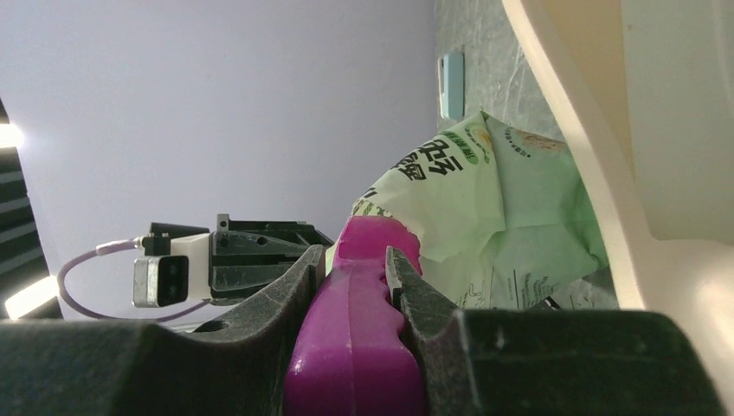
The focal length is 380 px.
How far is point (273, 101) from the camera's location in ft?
2.496

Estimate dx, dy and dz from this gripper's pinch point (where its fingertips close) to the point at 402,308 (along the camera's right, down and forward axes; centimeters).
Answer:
(1.3, 0.8, -5.3)

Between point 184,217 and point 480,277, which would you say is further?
point 184,217

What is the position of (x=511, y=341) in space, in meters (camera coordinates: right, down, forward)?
(0.015, 0.014, 0.040)

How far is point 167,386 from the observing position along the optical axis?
4.7 centimetres

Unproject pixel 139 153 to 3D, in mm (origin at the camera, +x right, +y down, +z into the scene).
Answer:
(-485, -108, 771)

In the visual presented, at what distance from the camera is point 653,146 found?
15.7cm

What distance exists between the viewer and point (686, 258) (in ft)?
0.429

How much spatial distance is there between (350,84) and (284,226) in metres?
0.473

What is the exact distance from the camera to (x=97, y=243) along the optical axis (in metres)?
0.822

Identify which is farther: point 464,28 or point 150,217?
point 150,217

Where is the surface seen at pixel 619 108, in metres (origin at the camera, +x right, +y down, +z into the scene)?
(0.101, -0.040, 0.153)

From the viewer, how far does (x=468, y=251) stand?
0.830 feet

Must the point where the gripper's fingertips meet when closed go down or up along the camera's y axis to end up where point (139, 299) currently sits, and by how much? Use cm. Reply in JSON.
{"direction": "down", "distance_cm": 5.8}

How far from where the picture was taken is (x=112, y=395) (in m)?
0.039

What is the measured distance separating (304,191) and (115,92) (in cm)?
41.5

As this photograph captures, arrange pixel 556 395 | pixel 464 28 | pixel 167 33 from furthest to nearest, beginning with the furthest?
pixel 167 33 > pixel 464 28 > pixel 556 395

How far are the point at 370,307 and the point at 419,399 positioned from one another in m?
0.030

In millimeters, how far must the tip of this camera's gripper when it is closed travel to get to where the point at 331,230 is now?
713

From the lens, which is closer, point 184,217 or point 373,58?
point 373,58

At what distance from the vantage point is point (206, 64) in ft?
2.395

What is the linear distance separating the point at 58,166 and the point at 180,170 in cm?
24.7

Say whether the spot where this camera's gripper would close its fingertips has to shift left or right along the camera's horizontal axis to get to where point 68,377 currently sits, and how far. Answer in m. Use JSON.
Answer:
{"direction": "left", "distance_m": 0.024}

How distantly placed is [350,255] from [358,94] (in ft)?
2.181

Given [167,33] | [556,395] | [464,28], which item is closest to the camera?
[556,395]

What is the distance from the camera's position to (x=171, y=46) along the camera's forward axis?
28.18 inches

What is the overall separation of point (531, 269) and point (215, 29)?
2.356ft
